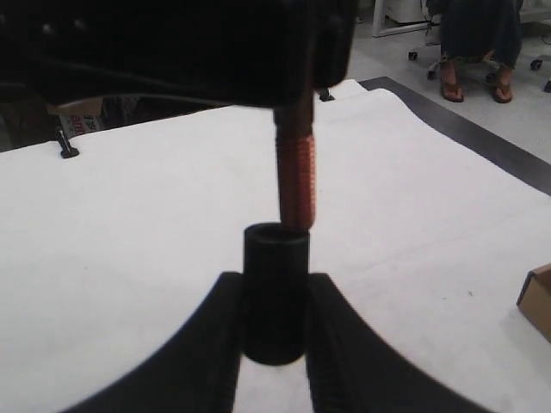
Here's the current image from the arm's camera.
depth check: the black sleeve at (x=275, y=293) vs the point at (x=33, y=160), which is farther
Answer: The point at (x=33, y=160)
